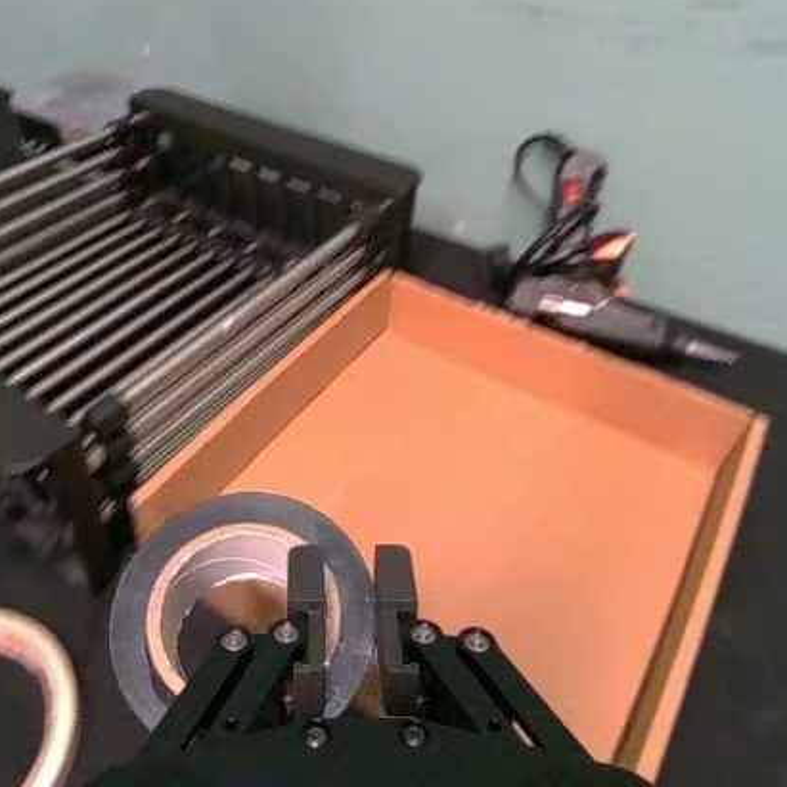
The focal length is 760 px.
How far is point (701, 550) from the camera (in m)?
0.31
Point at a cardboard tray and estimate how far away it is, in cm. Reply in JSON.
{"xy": [562, 485], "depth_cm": 35.6}
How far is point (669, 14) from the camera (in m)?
0.38
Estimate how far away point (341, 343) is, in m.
0.40
